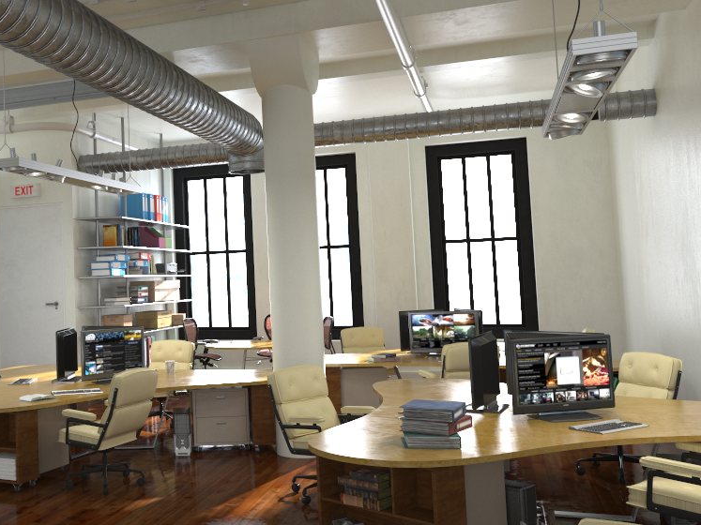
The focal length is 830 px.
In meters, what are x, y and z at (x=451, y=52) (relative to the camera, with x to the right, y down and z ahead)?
(1.19, -2.54, 10.56)

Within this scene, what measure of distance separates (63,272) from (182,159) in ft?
8.14

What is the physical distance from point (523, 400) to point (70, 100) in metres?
5.83

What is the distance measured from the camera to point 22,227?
1207cm

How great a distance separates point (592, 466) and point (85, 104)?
302 inches

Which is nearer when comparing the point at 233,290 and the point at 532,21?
the point at 532,21

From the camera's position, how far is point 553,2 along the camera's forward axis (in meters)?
7.66

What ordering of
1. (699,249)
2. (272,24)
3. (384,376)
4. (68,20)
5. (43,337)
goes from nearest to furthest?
(68,20), (272,24), (699,249), (384,376), (43,337)

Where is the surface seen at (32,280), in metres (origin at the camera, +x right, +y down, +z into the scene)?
(-4.77, 0.31, 12.03)

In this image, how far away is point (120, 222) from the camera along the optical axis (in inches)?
510

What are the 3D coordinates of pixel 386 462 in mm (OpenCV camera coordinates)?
(179, 1100, 4818)

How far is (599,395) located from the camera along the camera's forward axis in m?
6.41

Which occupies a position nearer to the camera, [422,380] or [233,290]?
[422,380]

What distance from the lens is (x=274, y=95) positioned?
843cm

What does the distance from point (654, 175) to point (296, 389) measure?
580 cm

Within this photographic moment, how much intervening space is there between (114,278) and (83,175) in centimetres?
506

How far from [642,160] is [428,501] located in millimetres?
7506

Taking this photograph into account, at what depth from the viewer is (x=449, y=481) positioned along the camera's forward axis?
5001 millimetres

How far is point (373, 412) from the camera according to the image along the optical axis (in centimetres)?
651

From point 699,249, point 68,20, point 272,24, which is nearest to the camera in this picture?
point 68,20

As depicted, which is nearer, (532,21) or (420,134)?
(532,21)

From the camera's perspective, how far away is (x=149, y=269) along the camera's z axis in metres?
13.6

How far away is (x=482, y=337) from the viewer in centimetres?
668
